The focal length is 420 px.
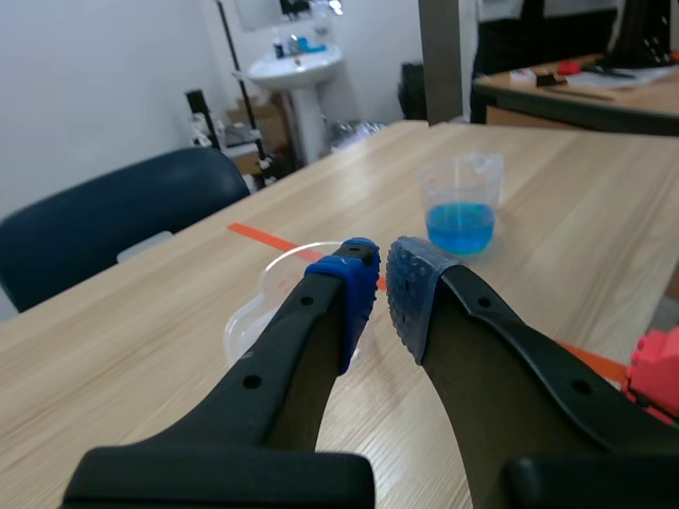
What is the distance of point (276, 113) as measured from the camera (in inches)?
101.62

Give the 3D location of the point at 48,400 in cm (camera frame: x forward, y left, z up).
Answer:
(38.7, 27.7, -13.0)

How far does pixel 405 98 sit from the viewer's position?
2419 millimetres

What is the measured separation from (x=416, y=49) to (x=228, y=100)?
112.3cm

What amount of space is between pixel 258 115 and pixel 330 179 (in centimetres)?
200.9

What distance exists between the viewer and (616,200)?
0.526 metres

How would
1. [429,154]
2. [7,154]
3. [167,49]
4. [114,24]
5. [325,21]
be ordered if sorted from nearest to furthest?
[429,154]
[7,154]
[114,24]
[167,49]
[325,21]

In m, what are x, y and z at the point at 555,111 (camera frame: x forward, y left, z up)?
(0.962, -0.493, 0.350)

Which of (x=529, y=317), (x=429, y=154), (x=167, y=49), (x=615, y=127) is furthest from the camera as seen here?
(x=167, y=49)

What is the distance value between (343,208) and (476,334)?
1.780 feet

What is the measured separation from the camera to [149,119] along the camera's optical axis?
204.3 centimetres

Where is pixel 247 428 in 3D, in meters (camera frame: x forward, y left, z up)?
(0.073, 0.017, -0.029)

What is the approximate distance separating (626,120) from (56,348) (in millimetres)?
1013

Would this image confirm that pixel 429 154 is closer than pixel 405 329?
No

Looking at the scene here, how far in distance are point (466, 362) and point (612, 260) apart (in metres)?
0.404

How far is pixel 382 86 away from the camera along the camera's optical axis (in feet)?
8.289

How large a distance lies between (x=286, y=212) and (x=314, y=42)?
7.145ft

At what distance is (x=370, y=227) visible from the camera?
1.866 ft

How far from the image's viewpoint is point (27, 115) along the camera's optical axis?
1648 mm

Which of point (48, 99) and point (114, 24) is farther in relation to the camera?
point (114, 24)

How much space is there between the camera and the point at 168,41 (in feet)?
6.720

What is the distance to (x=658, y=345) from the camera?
0.276 meters

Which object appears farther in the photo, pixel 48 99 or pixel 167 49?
pixel 167 49
